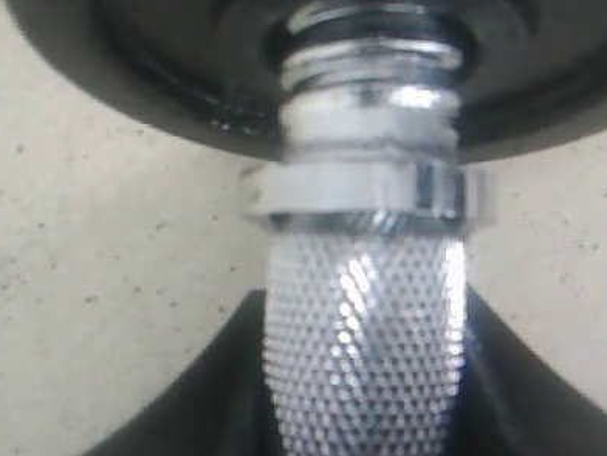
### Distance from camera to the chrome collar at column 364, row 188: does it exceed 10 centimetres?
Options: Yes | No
No

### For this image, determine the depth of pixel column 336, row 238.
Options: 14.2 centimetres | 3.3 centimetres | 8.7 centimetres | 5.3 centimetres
8.7 centimetres

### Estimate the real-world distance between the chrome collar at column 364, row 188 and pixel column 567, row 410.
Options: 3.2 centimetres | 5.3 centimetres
3.2 centimetres

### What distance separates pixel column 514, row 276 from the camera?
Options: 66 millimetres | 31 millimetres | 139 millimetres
139 millimetres

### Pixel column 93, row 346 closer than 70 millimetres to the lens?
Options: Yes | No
No

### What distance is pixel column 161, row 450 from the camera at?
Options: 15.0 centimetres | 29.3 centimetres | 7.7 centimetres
7.7 centimetres

